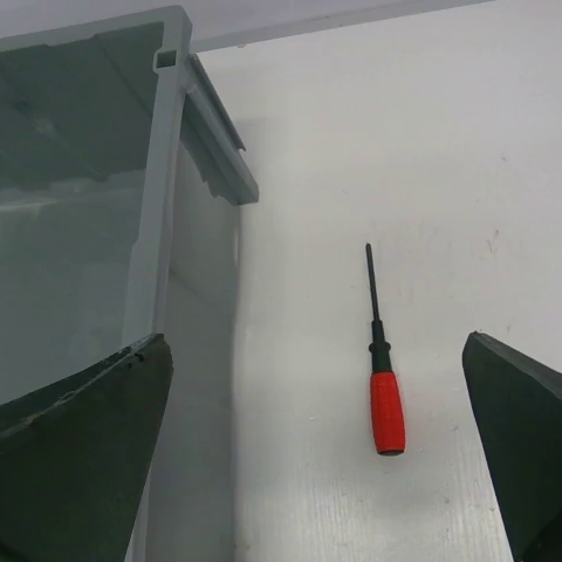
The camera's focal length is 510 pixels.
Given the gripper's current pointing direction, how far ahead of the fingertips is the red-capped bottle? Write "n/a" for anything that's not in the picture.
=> n/a
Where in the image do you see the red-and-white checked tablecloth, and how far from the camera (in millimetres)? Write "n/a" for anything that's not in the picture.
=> n/a
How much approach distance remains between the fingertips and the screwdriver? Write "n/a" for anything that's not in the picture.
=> Approx. 72 millimeters.
